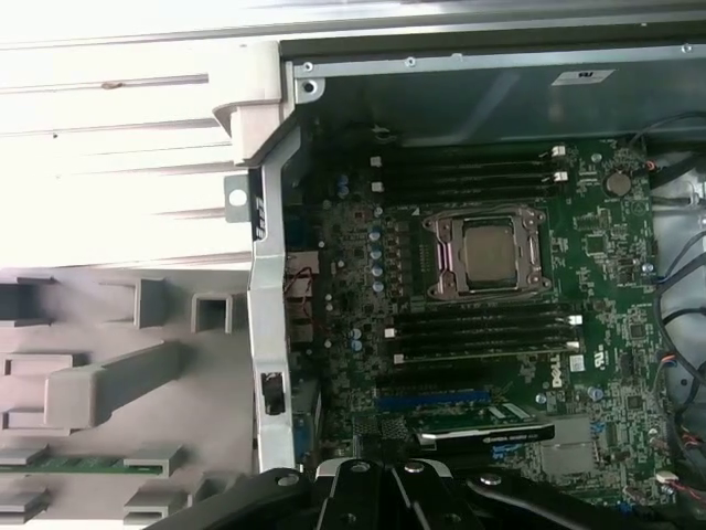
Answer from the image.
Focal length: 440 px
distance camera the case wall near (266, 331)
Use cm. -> 20.4
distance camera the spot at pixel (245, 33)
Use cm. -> 38.0
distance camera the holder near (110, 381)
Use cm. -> 24.1
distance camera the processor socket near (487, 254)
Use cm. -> 35.3
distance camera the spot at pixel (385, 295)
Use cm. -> 35.6
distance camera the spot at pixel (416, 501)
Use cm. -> 9.4
